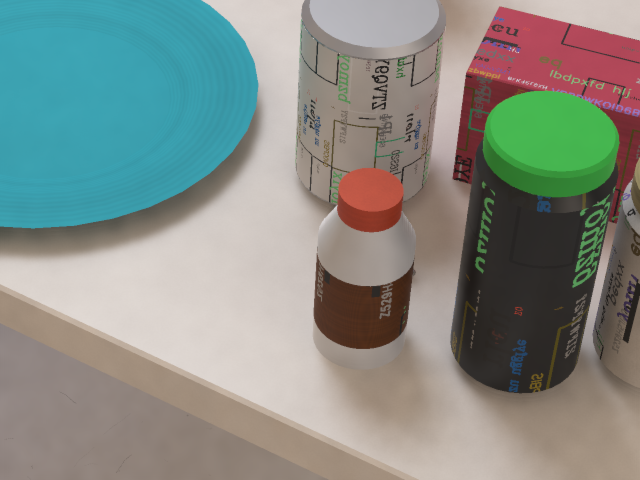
Let me check the distance from the jar @ column 533, row 240 to the bottle @ column 364, row 272. (Unit: meters)
Answer: roughly 0.08 m
Find out if the bottle @ column 364, row 272 is farther than 0.4 m from the camera
Answer: yes
Could you estimate how far pixel column 202, row 357 is from the camera, in meters?
Answer: roughly 0.82 m
Give me the difference in range between pixel column 260, row 265 and the jar @ column 533, row 240, the first being farther. (Unit: meters)
Answer: roughly 0.13 m
nearer the camera? pixel column 123, row 12 or pixel column 142, row 279
Answer: pixel column 142, row 279
Checking: how far is the can @ column 367, row 90 from my camera right now, in meters?
Answer: roughly 0.84 m
Depth reading at pixel column 435, row 431, in meters?
Answer: roughly 0.80 m
How far does the camera sit from pixel column 54, row 176, in meters?
Answer: roughly 0.91 m
